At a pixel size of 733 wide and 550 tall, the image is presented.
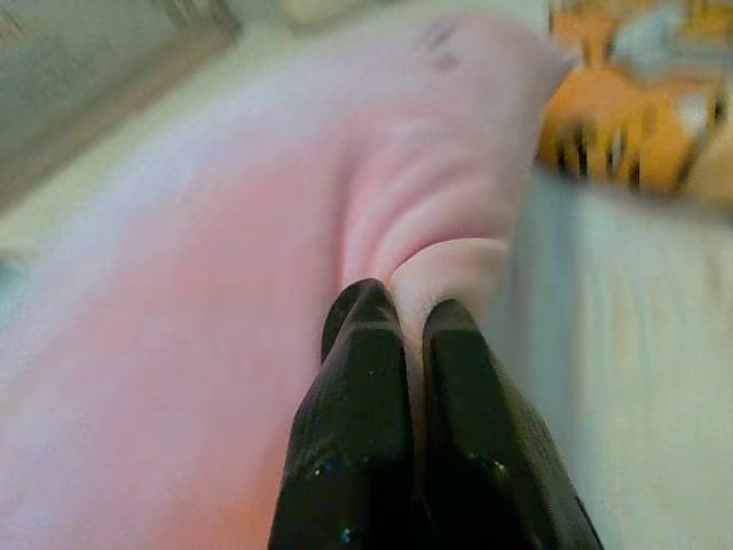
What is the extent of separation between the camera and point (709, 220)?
10.41 inches

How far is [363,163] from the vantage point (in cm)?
17.2

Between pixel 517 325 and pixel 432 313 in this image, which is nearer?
pixel 432 313

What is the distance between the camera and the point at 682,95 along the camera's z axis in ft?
1.00

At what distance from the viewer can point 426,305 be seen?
0.284ft

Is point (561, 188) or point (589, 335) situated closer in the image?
point (589, 335)

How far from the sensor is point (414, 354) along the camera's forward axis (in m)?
0.08

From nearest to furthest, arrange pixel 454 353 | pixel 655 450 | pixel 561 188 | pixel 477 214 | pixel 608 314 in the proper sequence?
pixel 454 353, pixel 477 214, pixel 655 450, pixel 608 314, pixel 561 188

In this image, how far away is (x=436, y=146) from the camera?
154mm

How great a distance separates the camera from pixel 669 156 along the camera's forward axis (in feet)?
0.91

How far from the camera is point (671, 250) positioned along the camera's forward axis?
0.855 ft

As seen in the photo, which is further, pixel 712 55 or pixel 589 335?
pixel 712 55

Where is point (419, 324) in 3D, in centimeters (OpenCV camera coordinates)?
(0.9, 0.9, 8.2)

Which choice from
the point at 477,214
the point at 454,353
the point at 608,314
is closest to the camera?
the point at 454,353

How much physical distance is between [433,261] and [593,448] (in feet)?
0.50

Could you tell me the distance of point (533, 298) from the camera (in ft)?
0.88

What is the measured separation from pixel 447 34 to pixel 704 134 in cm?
16.2

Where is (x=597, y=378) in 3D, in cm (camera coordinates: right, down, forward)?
(11.1, 5.0, 22.3)

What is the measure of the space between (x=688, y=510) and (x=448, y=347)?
16.8 cm

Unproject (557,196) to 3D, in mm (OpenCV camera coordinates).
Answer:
(133, -54, 324)

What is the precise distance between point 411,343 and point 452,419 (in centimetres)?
1.9

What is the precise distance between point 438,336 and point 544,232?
0.26 metres

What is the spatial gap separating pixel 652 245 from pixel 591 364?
0.296ft
